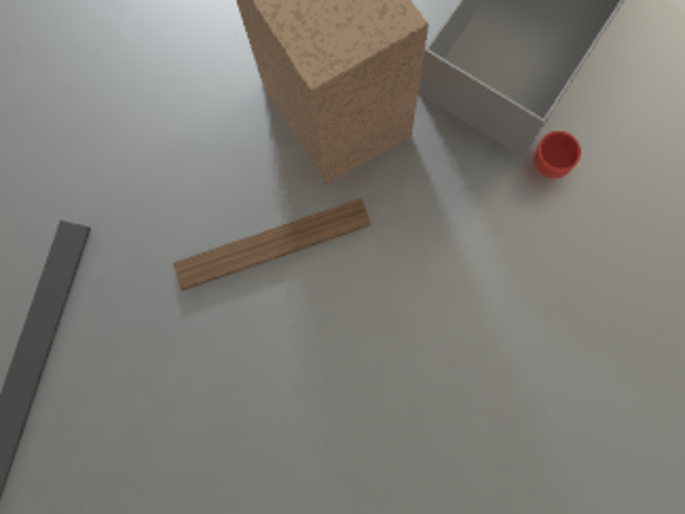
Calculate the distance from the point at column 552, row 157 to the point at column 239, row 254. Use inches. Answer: 10.7
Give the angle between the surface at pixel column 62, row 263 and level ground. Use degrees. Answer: 1
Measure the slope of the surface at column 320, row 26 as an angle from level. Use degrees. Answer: 0
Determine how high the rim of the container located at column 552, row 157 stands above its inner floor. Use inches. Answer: 0.8
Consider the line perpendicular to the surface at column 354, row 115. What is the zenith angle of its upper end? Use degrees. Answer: 90
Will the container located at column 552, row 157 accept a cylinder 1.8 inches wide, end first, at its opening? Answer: No.
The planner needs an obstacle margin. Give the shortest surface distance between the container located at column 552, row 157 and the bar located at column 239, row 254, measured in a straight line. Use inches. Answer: 5.8
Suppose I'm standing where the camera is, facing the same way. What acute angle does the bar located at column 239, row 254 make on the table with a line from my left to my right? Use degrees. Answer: 19
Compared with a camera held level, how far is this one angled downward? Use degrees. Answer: 79
